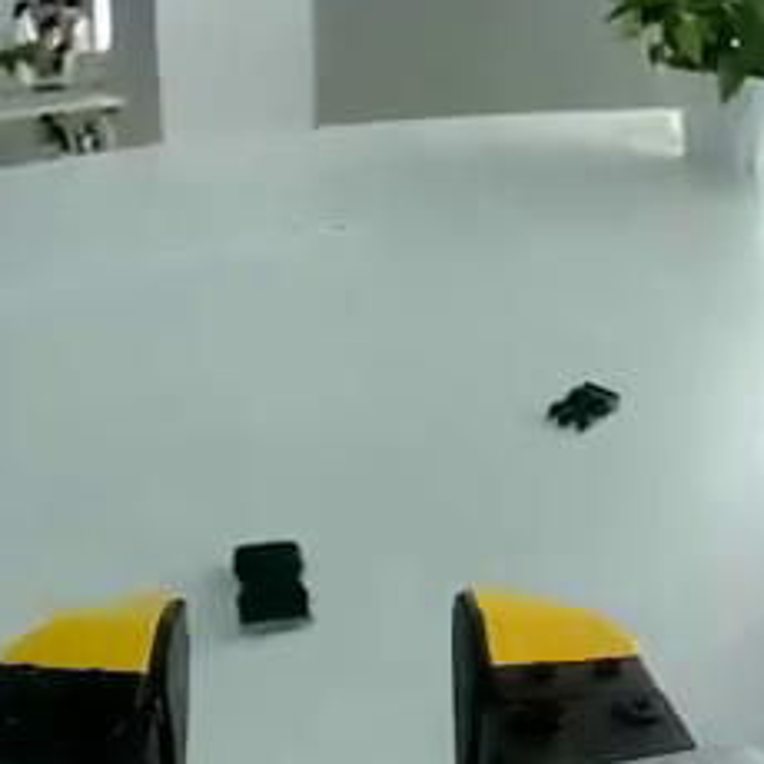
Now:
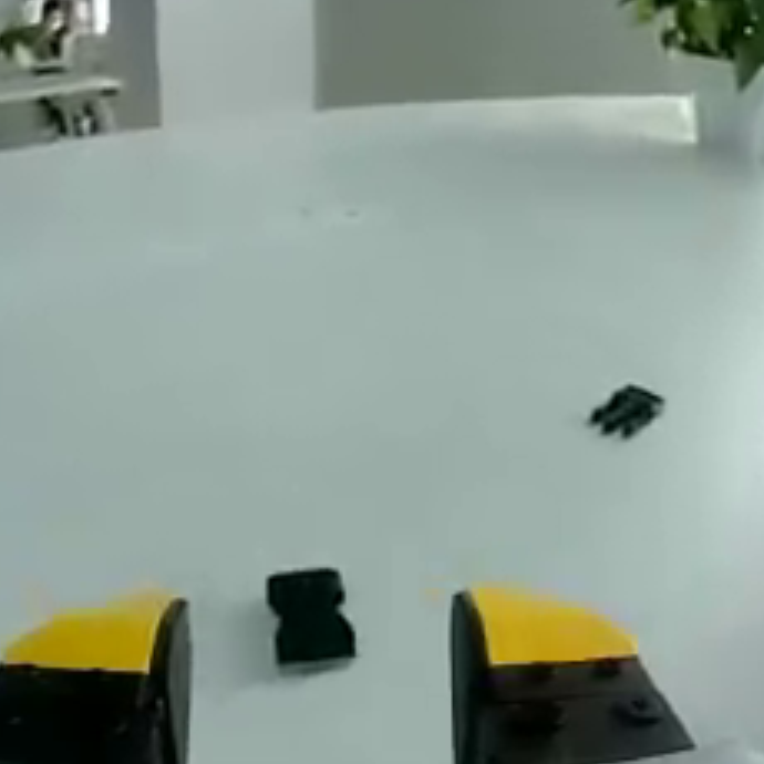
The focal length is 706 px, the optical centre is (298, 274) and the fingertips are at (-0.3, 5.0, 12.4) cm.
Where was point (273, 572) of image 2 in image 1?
[239, 545]
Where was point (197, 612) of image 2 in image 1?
[193, 610]
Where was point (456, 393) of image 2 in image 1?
[434, 398]
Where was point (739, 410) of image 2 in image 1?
[729, 419]
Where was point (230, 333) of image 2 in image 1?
[220, 339]
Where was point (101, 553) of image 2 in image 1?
[93, 554]
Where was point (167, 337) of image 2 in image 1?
[160, 342]
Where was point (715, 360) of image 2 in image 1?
[704, 370]
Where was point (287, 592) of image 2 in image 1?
[250, 562]
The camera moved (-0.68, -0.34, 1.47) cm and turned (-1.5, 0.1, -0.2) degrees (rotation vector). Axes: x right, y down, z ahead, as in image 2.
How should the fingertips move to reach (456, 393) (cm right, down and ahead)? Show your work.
In image 1: (434, 398)
Lens distortion: small
Corrected for the turn = (434, 398) rotated by (1.5, -0.1, 0.2) degrees = (432, 379)
Shift in x = 432 - 456 = -24 px
Pixels from centre = 432 - 298 = 134 px
Depth = (focal length * move right - pixels from centre * move ahead) / shift = (706 * (-0.68) - 134 * 1.47) / (-24) = (-480.08 - 196.98) / (-24) = -677.06 / (-24) = 28.2 cm
Right of the camera ~ 6.5 cm
Down from the camera ~ 4.9 cm
From the fingertips = (right, down, depth) - fingertips = (6.5, 4.9, 28.2) - (-0.3, 5.0, 12.4) = (6.8, -0.1, 15.8) cm
Between the fingers? no
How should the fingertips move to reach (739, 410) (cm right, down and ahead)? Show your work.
In image 1: (729, 419)
Lens distortion: too large to triangulate
Estimated depth ~ 24.9 cm
Right of the camera ~ 18.4 cm
Down from the camera ~ 5.6 cm
From the fingertips = (right, down, depth) - fingertips = (18.4, 5.6, 24.9) - (-0.3, 5.0, 12.4) = (18.7, 0.6, 12.5) cm
Between the fingers? no
